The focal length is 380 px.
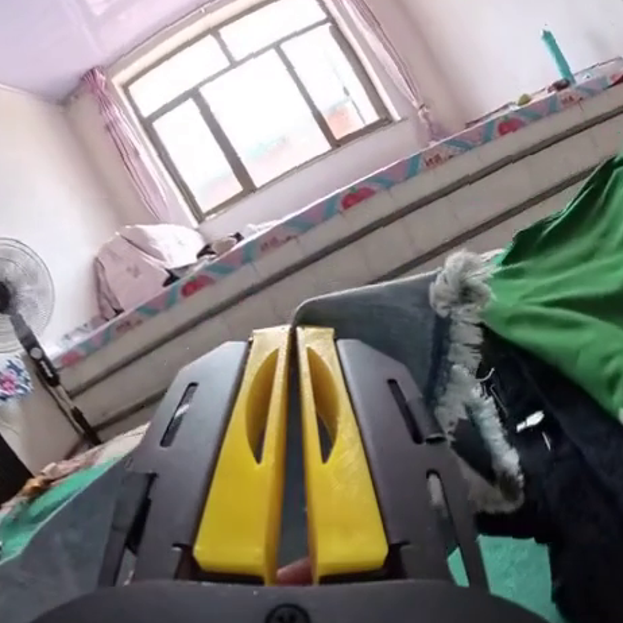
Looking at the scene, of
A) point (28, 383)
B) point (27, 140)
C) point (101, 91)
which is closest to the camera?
point (28, 383)

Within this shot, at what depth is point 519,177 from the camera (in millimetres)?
1533

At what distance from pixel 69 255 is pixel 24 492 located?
6.668ft

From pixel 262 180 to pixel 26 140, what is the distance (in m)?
2.24

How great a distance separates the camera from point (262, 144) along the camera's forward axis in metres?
3.62

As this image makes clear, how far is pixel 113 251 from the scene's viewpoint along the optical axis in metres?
2.69

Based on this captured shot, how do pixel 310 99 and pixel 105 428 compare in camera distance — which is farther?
pixel 310 99

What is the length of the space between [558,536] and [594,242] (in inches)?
9.84

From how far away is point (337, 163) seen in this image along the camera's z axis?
11.609ft

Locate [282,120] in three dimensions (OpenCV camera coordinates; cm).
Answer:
(-28.3, -192.8, 356.7)

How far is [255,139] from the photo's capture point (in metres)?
3.60

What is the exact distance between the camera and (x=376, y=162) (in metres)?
3.52

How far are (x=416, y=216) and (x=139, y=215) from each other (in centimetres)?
291.2

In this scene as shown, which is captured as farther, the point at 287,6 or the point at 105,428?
the point at 287,6

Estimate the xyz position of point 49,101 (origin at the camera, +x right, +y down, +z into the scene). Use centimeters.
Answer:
(-258.7, -214.0, 292.4)

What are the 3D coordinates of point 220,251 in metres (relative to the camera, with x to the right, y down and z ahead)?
(-0.433, -0.290, 1.763)

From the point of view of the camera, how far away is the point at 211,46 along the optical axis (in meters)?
3.32

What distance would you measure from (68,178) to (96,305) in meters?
1.27

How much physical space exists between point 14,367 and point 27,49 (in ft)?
8.69

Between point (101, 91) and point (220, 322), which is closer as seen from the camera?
point (220, 322)

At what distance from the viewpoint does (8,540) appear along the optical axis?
0.76 meters

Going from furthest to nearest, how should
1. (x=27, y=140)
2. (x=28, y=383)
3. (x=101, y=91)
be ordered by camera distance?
1. (x=101, y=91)
2. (x=27, y=140)
3. (x=28, y=383)

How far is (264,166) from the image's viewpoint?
367.6 cm
